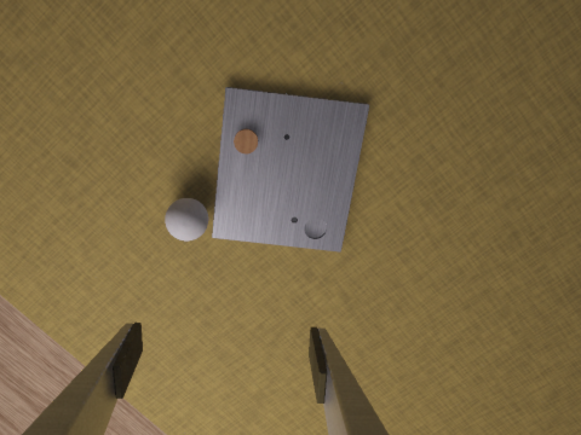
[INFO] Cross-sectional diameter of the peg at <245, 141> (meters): 0.02 metres
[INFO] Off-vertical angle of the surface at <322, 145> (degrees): 90°
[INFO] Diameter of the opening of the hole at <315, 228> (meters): 0.02 metres
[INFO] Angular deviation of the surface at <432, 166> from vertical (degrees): 90°
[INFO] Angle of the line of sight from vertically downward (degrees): 19°
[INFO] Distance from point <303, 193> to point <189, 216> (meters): 0.12 metres
